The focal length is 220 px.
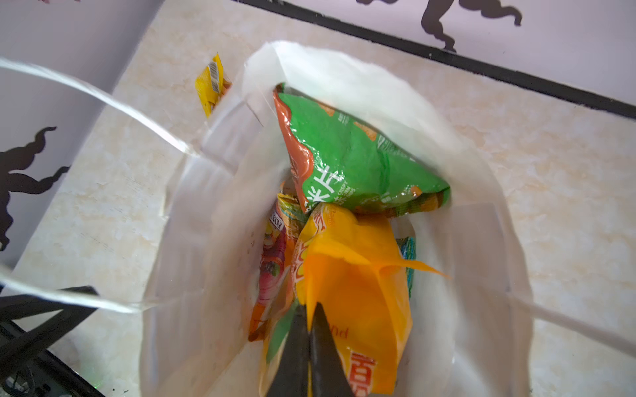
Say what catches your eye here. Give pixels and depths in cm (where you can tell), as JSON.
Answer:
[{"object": "green packet", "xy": [355, 157], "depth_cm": 14.7}, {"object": "orange packet", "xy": [355, 275]}, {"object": "yellow packet", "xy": [211, 86], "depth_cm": 33.8}]

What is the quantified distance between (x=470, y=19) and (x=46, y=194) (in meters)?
0.88

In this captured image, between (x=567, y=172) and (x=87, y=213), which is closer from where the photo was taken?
(x=567, y=172)

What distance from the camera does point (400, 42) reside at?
41.5 centimetres

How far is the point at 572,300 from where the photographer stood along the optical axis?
0.993ft

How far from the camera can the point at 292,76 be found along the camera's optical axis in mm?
139

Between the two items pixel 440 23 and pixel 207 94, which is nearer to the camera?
pixel 207 94

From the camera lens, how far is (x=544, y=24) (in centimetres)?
32.3

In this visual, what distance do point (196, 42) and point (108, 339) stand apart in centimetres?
54.0

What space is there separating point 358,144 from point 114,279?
1.577ft

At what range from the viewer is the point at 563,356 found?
293 millimetres

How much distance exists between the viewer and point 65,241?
417 mm

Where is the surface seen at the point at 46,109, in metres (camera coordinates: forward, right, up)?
(0.435, -0.515, 0.146)

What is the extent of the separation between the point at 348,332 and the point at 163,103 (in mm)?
512

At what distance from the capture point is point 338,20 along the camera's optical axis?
0.44 m

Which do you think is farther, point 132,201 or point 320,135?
point 132,201

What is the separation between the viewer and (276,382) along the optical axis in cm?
5.8

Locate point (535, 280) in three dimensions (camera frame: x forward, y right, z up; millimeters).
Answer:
(312, 319, -122)
